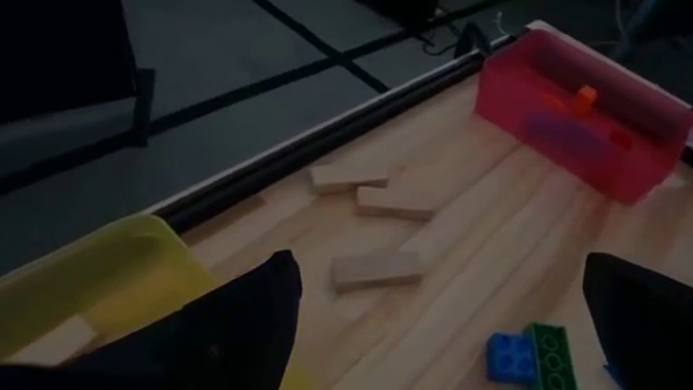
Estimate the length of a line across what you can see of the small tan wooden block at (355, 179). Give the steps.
Real size ≈ 7.6 cm
Edge pixels: (312, 179), (387, 179)
Apparent size = 387 - 312 = 75 px
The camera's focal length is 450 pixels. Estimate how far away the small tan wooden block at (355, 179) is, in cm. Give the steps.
Depth = focal length · real size / apparent size = 450 · 7.6 / 75 = 45.6 cm
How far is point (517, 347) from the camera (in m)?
0.355
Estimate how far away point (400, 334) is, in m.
0.361
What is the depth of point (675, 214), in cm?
55.0
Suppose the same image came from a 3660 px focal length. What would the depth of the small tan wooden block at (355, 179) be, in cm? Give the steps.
Depth = focal length · real size / apparent size = 3660 · 7.6 / 75 = 370.9 cm
